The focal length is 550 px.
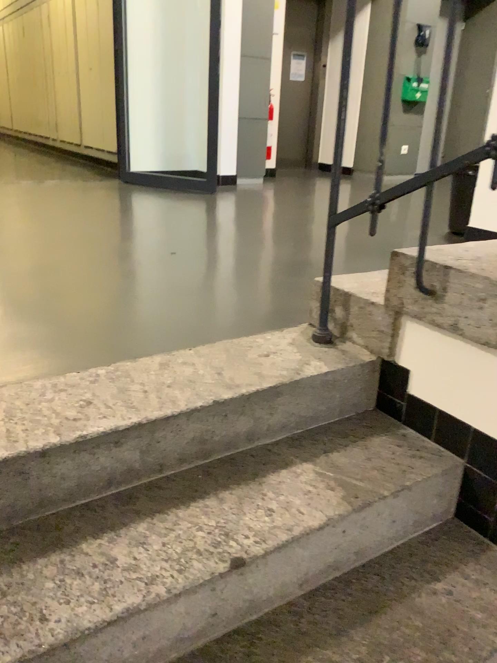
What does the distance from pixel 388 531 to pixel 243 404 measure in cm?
44

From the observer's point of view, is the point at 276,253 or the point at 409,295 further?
the point at 276,253

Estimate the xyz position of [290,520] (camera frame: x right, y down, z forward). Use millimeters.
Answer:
(85, 395, 1106)

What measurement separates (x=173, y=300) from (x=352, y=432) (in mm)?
785

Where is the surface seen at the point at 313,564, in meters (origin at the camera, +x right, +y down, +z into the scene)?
(0.14, 0.50, 1.14)

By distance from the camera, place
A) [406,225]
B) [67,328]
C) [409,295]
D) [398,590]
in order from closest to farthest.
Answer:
[398,590]
[409,295]
[67,328]
[406,225]

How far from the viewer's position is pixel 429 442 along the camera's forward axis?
1387 mm

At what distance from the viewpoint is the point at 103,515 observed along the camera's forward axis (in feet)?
3.62

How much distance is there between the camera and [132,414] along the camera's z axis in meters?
1.17

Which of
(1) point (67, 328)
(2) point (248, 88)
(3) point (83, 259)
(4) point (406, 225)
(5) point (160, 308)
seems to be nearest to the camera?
(1) point (67, 328)

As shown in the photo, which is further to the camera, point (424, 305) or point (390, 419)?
point (390, 419)

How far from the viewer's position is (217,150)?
4789 millimetres

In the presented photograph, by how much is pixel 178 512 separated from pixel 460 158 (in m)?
0.91

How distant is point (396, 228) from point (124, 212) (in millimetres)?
1664

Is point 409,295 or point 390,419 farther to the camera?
point 390,419

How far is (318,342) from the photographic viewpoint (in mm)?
1588

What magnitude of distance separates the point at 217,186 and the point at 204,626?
13.3 ft

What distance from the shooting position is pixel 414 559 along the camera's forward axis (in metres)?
1.25

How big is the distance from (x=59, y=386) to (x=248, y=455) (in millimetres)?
473

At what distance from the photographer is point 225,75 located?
4.49 metres

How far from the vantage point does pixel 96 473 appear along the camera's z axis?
1.14 metres

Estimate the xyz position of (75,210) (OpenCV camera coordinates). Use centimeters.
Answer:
(-109, -72, 347)

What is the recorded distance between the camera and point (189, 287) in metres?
2.05
